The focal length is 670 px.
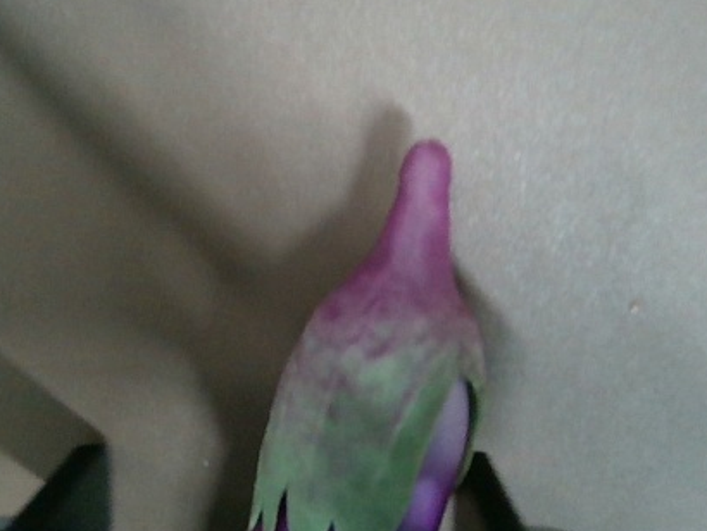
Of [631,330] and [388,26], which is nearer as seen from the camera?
[388,26]

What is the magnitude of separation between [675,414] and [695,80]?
0.070m

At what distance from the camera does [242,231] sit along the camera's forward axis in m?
0.128

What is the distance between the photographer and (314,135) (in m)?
0.120

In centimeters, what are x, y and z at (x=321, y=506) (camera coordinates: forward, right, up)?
(11.1, -0.5, -4.0)

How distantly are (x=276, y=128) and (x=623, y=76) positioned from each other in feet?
0.205

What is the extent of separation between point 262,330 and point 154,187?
3.6cm

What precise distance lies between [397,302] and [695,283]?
0.212ft

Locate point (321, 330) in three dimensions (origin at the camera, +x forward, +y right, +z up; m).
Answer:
(0.116, -0.006, -0.011)

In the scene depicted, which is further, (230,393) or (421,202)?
(230,393)

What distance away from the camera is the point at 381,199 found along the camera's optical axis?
126 millimetres

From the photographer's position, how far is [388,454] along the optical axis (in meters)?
0.108

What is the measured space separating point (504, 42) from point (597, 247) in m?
0.043

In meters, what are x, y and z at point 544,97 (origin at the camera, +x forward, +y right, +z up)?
(0.120, 0.034, 0.030)

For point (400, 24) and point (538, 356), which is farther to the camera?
point (538, 356)

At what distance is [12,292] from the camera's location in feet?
0.426

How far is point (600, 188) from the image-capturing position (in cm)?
12.6

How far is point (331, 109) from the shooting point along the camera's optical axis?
119 mm

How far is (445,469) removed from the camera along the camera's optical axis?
11.5cm

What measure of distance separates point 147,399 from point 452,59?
3.60 inches

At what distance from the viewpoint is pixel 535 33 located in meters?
0.116
